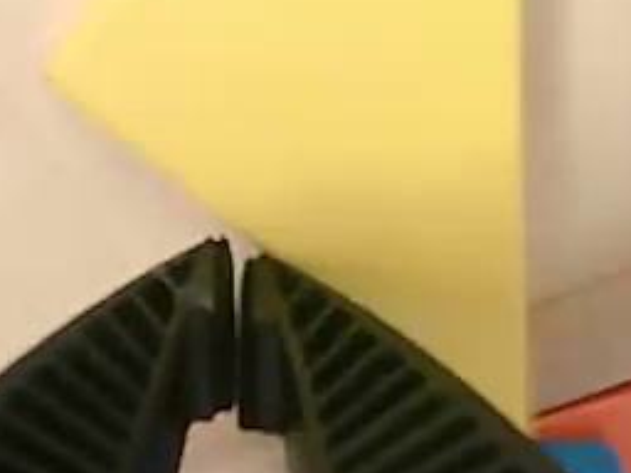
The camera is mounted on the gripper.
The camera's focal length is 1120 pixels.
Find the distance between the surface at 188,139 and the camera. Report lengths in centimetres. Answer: 12.4
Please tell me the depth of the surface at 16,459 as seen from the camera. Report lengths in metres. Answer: 0.095
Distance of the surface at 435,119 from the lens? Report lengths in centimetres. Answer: 12.5
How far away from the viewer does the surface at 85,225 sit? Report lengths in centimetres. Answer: 13.5
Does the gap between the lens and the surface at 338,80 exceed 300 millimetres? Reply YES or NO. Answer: NO
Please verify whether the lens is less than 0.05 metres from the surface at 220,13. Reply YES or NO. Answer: NO
